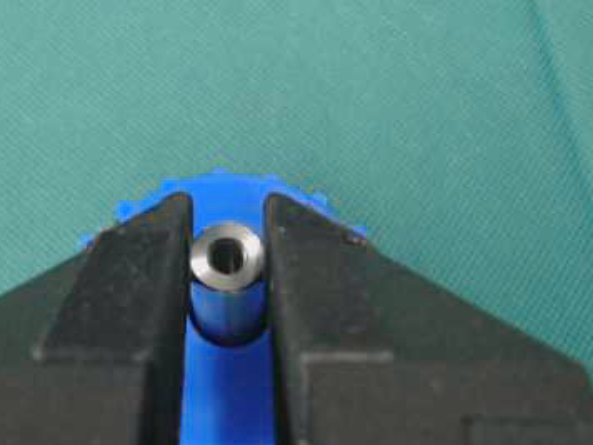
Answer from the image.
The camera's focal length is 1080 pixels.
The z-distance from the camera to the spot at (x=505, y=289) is 0.233 m.
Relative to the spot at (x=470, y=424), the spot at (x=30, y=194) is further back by 0.147 m.
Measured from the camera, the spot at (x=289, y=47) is 0.253 m away.
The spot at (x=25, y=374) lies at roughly 0.093 m from the camera.
